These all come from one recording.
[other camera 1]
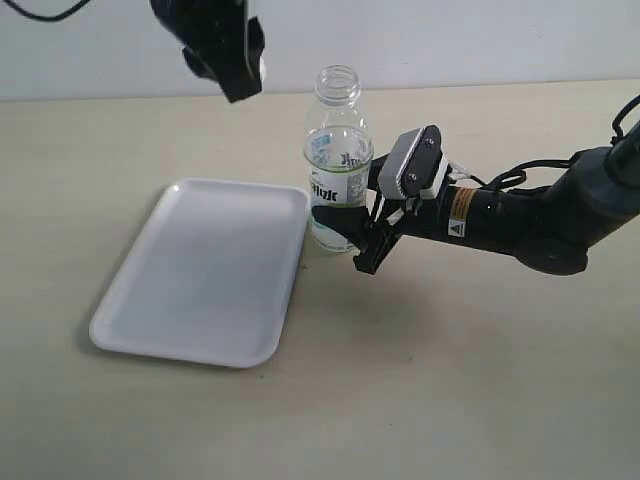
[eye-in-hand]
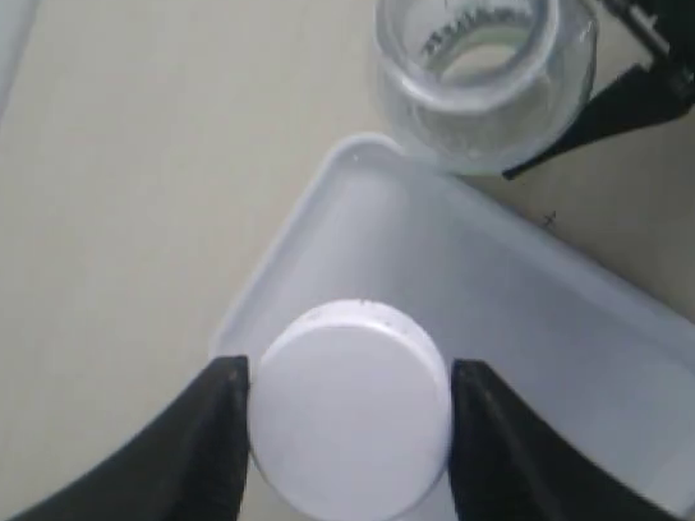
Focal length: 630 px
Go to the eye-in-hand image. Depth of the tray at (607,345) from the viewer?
It's 324 mm away.

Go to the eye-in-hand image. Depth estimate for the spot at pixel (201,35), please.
I'd estimate 391 mm.

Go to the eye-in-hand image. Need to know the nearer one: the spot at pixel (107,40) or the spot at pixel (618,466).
The spot at pixel (618,466) is closer.

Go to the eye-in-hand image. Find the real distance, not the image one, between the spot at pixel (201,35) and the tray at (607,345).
They're about 298 mm apart.

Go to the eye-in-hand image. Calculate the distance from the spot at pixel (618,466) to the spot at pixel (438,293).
That's roughly 125 mm.

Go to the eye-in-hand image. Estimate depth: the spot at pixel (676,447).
Depth: 317 mm.

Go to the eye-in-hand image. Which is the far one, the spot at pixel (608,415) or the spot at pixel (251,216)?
Farther: the spot at pixel (251,216)

